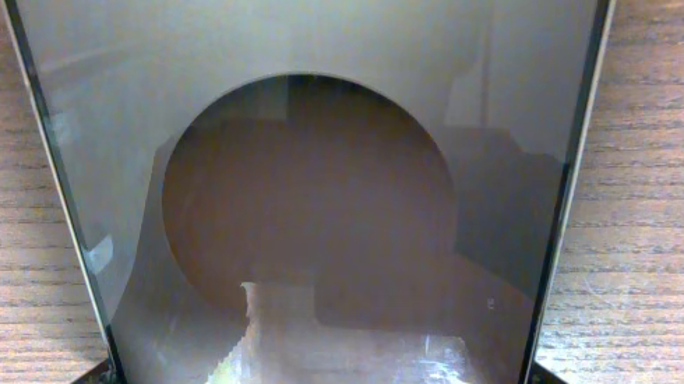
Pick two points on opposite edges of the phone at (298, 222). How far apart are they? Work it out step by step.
True span ≈ 8.0 cm
Edges: (70, 222), (564, 222)
Span in the image = 564 - 70 = 494 px
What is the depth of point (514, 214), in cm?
7.2
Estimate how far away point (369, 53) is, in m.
0.062
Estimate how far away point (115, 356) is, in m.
0.082
